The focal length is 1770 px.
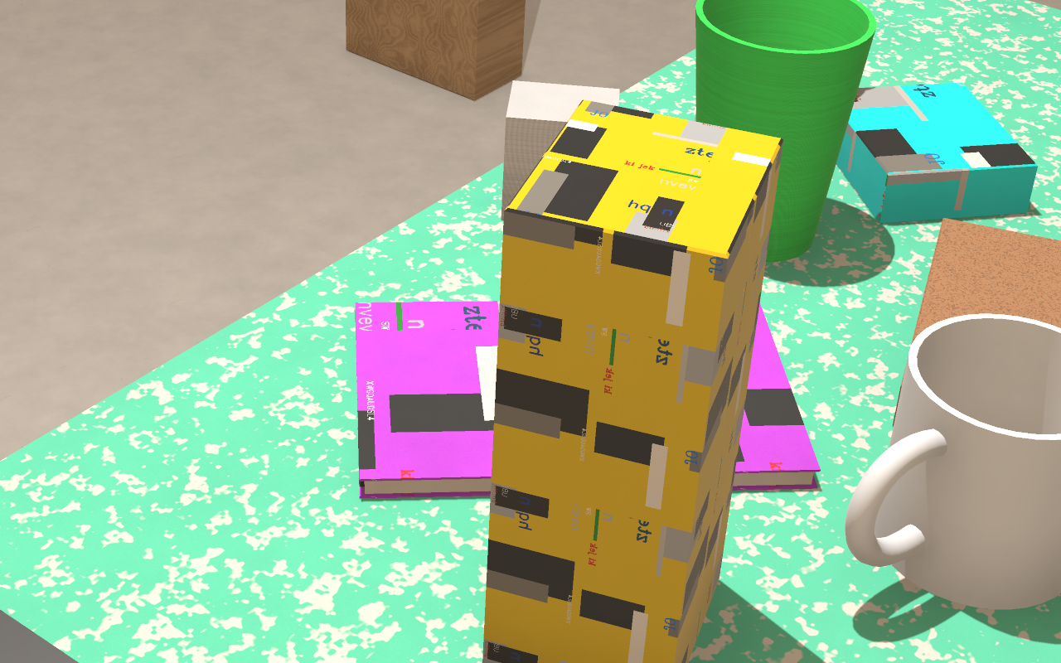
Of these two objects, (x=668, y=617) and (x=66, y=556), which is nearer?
(x=668, y=617)

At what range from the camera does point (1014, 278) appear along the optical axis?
0.77 meters

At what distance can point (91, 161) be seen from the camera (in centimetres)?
264.1

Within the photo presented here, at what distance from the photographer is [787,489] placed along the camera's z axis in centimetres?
67.9

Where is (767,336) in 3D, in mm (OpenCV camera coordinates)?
(100, 2, 748)

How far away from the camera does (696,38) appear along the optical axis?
779mm

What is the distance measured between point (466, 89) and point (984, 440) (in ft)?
7.62

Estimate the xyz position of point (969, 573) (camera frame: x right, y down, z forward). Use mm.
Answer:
(154, 85, 622)

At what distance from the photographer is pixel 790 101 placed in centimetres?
75.8

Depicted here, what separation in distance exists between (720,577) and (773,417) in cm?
8.9

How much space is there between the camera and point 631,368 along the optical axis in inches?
19.91

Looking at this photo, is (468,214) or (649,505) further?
(468,214)

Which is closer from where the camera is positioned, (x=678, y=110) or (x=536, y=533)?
(x=536, y=533)

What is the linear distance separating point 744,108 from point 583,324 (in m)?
0.29

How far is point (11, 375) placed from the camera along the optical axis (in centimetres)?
219.1

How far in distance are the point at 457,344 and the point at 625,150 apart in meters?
0.23

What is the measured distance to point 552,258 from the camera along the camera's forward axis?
495 mm
